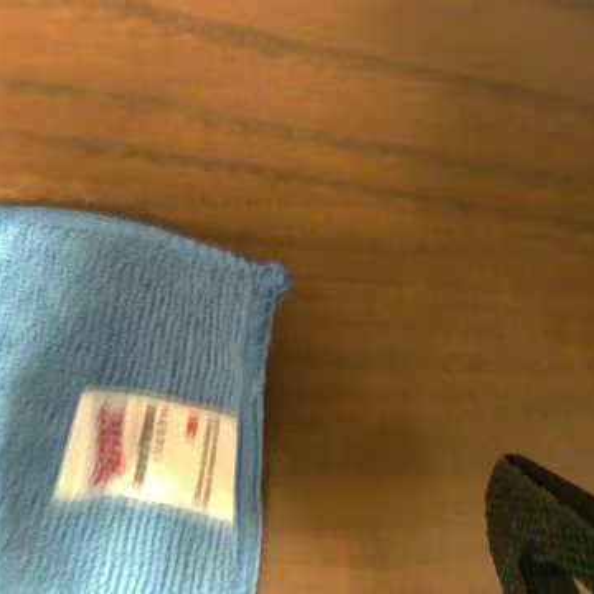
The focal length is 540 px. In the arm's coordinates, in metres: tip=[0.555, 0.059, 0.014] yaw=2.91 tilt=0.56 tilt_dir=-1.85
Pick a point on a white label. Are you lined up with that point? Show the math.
White label: at (152, 447)
Where the gripper would land: (222, 471)
Error right in the image ≈ -0.015 m
Error up in the image ≈ 0.005 m
Image right, in the arm's axes = (cos(yaw), sin(yaw)) = (cos(2.91), sin(2.91)) = (-0.973, 0.230)
Image up, in the arm's axes = (-sin(yaw), cos(yaw)) = (-0.230, -0.973)
Move = error right * image right + error up * image up = -0.015 * (-0.973, 0.230) + 0.005 * (-0.230, -0.973) = (0.013, -0.008) m
Target = tip + move = (0.555, 0.059) + (0.013, -0.008) = (0.568, 0.051) m
Distance to move = sqrt(0.013^2 + (-0.008)^2) = 0.015 m
Lined up (within 0.02 m)? 0.015 < 0.02, so yes
